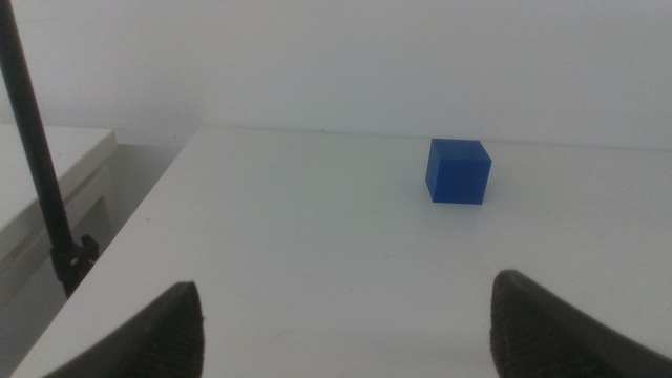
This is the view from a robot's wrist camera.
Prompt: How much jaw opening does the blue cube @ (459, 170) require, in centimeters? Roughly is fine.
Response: Roughly 6 cm.

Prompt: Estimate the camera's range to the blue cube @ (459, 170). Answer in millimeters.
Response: That's 467 mm.

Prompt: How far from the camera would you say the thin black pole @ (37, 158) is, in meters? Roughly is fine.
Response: The depth is 0.43 m.

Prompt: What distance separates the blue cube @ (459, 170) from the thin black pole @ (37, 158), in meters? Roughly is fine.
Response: Estimated: 0.39 m.

